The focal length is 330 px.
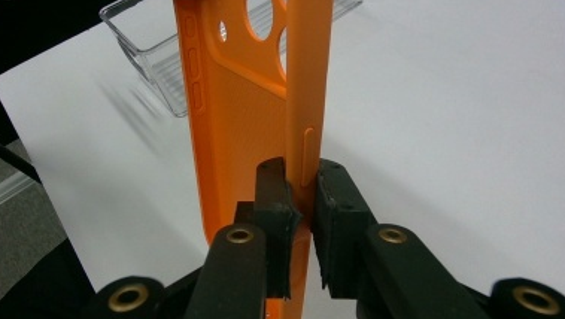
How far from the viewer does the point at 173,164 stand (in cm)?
26.6

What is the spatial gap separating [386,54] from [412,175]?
0.14 metres

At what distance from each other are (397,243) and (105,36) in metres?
0.45

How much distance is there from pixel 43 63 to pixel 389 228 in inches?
18.16

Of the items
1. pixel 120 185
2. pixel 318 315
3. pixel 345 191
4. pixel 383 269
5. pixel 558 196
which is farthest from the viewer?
pixel 120 185

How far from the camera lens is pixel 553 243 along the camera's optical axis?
0.19 meters

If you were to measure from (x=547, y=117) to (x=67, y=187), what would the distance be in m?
0.38

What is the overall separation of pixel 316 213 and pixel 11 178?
4.807 ft

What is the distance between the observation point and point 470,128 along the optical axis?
250 mm

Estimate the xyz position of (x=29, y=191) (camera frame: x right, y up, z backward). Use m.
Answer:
(-0.896, -0.114, -1.104)

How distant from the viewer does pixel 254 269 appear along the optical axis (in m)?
0.06

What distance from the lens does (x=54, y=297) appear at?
31.1cm

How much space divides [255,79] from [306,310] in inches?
5.83

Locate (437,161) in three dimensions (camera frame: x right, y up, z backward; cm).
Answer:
(11.1, -0.2, -23.7)

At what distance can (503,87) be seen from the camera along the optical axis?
271mm

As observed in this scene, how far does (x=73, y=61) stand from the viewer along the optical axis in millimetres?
377

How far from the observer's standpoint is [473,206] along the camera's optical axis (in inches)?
8.42

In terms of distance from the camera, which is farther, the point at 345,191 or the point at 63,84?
the point at 63,84

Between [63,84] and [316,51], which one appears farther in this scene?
[63,84]

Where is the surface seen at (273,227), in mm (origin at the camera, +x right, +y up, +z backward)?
(-2, -16, -74)

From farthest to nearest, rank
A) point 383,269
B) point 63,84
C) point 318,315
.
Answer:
point 63,84 > point 318,315 > point 383,269

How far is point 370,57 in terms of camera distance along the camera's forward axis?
1.031ft
